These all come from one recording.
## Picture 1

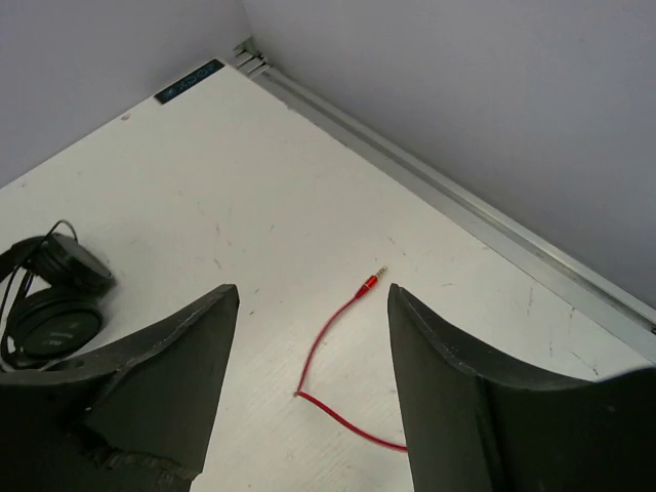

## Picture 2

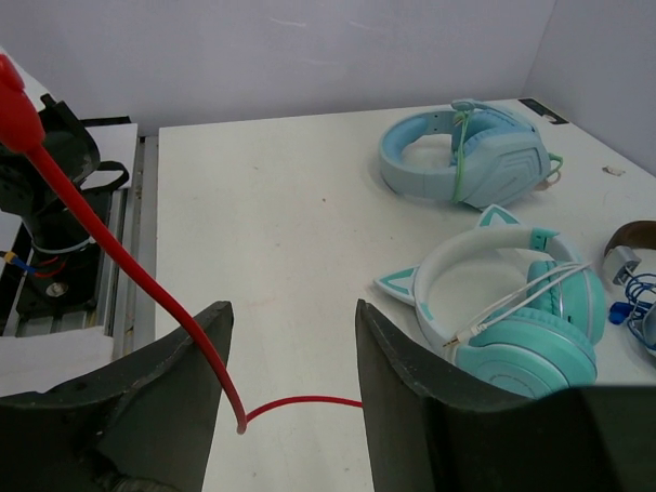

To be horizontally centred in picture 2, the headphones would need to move left.
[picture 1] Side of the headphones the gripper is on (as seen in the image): right
